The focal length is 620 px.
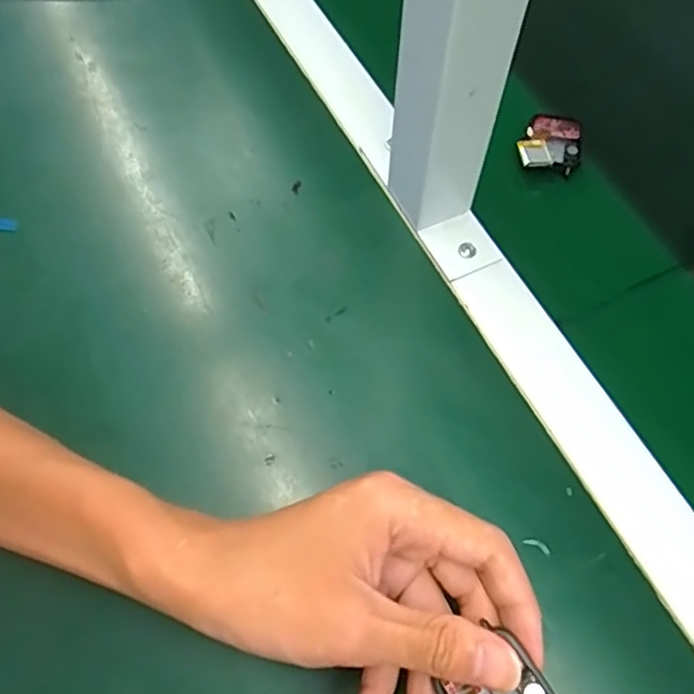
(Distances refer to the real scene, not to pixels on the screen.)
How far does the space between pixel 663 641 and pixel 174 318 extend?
0.295 meters

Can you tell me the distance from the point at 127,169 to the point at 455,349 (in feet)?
0.802

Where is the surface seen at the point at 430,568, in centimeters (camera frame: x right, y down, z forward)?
(3.5, 9.3, 26.0)

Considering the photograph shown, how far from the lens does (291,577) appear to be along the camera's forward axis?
226 millimetres

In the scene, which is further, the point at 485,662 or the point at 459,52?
the point at 459,52

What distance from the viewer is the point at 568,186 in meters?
0.416

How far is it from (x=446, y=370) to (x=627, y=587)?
136mm

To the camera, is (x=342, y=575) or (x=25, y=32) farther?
(x=25, y=32)

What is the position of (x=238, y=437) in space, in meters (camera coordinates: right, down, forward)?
(-0.058, 0.048, 0.330)

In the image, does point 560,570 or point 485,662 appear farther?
point 560,570

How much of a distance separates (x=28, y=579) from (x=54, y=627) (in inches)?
0.99

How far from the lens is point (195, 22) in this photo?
0.469 metres

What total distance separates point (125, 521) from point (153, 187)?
234 mm

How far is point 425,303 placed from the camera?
1.183 feet

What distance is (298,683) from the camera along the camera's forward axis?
28.0 cm

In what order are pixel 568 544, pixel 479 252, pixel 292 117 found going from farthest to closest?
pixel 292 117 > pixel 479 252 > pixel 568 544

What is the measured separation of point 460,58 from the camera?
27.7 centimetres

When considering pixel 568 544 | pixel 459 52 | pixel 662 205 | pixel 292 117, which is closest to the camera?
pixel 459 52

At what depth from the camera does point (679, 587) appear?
297mm

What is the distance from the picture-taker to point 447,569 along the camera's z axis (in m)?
0.256

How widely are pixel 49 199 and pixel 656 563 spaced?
1.352 feet

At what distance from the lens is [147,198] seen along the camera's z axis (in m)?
0.396

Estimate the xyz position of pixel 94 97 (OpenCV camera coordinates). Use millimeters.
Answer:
(-179, -176, 438)
